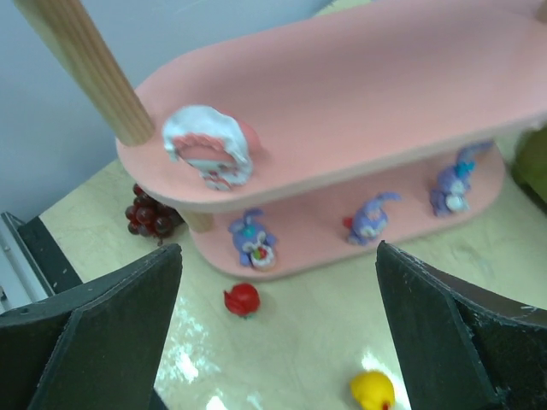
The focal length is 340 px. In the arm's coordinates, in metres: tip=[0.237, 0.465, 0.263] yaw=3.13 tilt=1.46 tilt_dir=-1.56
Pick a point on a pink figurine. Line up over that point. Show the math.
Pink figurine: at (214, 141)
Spot straight below the gripper: (311, 353)
Offset right in the picture ≈ -0.036 m
Offset up in the picture ≈ 0.067 m
Picture right, in the arm's axes = (cos(yaw), sin(yaw)) = (cos(3.13), sin(3.13)) = (-1.000, 0.012)
Picture up, in the arm's axes = (-sin(yaw), cos(yaw)) = (-0.012, -1.000)
Move = offset right × picture right + offset up × picture up = -0.036 × (-1.000, 0.012) + 0.067 × (-0.012, -1.000) = (0.035, -0.067) m
Target = tip + move = (0.237, 0.465) + (0.035, -0.067) = (0.272, 0.398) m
Distance to move = √(0.035² + (-0.067)²) = 0.076 m
Already lined up (within 0.02 m)? 0.076 ≥ 0.02, so no
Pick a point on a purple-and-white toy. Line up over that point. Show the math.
Purple-and-white toy: at (365, 226)
Spot straight below the gripper: (311, 353)
Offset right in the picture ≈ 0.063 m
Offset up in the picture ≈ 0.104 m
Picture right, in the arm's axes = (cos(yaw), sin(yaw)) = (cos(3.13), sin(3.13)) = (-1.000, 0.012)
Picture up, in the arm's axes = (-sin(yaw), cos(yaw)) = (-0.012, -1.000)
Move = offset right × picture right + offset up × picture up = 0.063 × (-1.000, 0.012) + 0.104 × (-0.012, -1.000) = (-0.064, -0.103) m
Target = tip + move = (0.237, 0.465) + (-0.064, -0.103) = (0.173, 0.362) m
Distance to move = √((-0.064)² + (-0.103)²) = 0.121 m
Already lined up (within 0.02 m)? 0.121 ≥ 0.02, so no
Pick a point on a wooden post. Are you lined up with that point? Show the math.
Wooden post: at (63, 25)
Spot straight below the gripper: (311, 353)
Offset right in the picture ≈ -0.111 m
Offset up in the picture ≈ 0.116 m
Picture right, in the arm's axes = (cos(yaw), sin(yaw)) = (cos(3.13), sin(3.13)) = (-1.000, 0.012)
Picture up, in the arm's axes = (-sin(yaw), cos(yaw)) = (-0.012, -1.000)
Move = offset right × picture right + offset up × picture up = -0.111 × (-1.000, 0.012) + 0.116 × (-0.012, -1.000) = (0.110, -0.117) m
Target = tip + move = (0.237, 0.465) + (0.110, -0.117) = (0.347, 0.348) m
Distance to move = √(0.110² + (-0.117)²) = 0.161 m
Lined up (within 0.02 m)? 0.161 ≥ 0.02, so no
